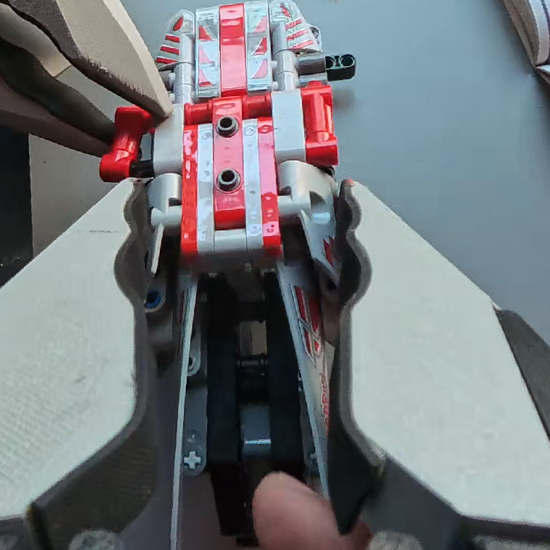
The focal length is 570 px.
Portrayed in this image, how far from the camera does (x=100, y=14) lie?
0.14 metres

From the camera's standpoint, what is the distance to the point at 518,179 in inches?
9.06

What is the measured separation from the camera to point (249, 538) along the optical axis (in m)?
0.15

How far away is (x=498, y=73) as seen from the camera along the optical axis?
0.24 meters

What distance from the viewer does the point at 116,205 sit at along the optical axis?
0.387 feet

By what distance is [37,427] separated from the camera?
7.2 centimetres
